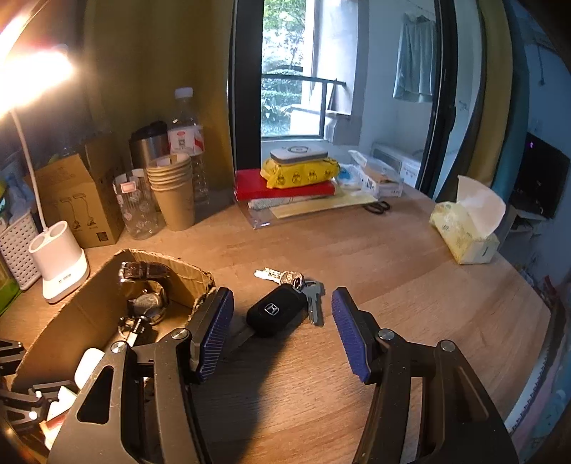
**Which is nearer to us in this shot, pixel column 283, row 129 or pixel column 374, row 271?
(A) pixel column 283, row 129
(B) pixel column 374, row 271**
(B) pixel column 374, row 271

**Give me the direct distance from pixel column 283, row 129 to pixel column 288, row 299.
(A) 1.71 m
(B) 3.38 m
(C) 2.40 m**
(C) 2.40 m

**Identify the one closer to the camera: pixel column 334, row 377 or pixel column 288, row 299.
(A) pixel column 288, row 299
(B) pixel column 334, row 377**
(B) pixel column 334, row 377

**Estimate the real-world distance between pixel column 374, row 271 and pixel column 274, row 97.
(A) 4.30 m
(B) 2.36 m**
(B) 2.36 m

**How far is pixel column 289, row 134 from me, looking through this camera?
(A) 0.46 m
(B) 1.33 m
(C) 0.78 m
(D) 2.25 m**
(D) 2.25 m

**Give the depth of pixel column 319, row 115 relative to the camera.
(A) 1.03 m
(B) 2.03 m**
(B) 2.03 m

